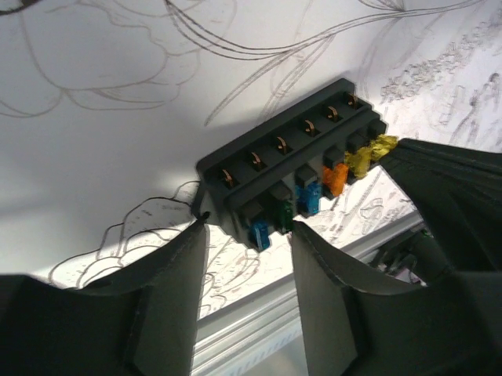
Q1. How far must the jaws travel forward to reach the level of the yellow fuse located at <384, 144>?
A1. 1.4in

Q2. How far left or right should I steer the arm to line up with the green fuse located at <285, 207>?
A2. 0.8in to the right

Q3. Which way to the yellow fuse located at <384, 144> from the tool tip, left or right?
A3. Right

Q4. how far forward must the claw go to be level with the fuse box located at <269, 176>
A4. 0.3in

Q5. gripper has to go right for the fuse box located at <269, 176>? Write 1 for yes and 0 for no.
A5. 1

